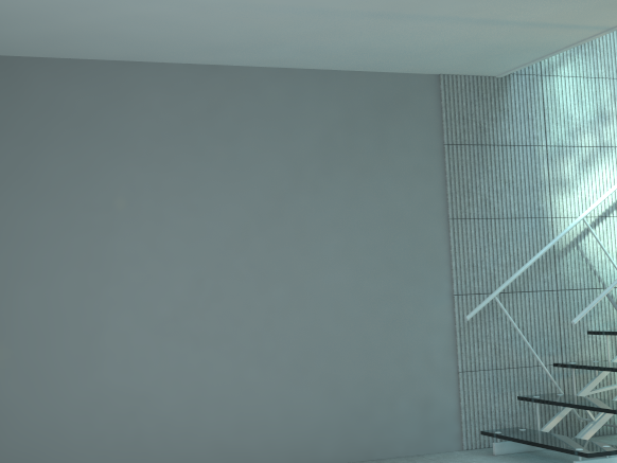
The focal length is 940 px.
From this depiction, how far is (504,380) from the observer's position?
510 cm

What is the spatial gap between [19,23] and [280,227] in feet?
5.32

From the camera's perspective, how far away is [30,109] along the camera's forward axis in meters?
4.27

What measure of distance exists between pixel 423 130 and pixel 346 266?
87 cm

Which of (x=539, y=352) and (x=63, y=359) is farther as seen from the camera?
(x=539, y=352)

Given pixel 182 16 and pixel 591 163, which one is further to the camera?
pixel 591 163

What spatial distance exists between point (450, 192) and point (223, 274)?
134 centimetres

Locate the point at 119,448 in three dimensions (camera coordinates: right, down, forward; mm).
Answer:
(-872, 1001, 4308)

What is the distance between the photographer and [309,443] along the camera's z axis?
4.67 m

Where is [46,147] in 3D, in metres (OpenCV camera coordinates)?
(-1.22, -0.39, 4.29)

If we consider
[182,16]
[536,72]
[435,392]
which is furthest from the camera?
[536,72]

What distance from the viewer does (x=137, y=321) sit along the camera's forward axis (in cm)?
439

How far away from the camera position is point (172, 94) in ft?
14.9

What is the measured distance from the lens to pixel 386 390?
485cm

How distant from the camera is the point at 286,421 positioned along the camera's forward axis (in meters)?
4.63

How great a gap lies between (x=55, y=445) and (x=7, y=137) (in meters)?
1.42

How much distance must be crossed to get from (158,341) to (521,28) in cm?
221

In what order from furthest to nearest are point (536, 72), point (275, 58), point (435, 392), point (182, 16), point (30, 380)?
point (536, 72)
point (435, 392)
point (275, 58)
point (30, 380)
point (182, 16)

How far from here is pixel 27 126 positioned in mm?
4260

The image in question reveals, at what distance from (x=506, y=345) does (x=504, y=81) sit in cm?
146

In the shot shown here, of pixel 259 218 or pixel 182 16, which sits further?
pixel 259 218

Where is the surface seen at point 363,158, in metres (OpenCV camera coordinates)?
(0.28, -0.38, 4.91)

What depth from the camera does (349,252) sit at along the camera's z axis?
4.83m
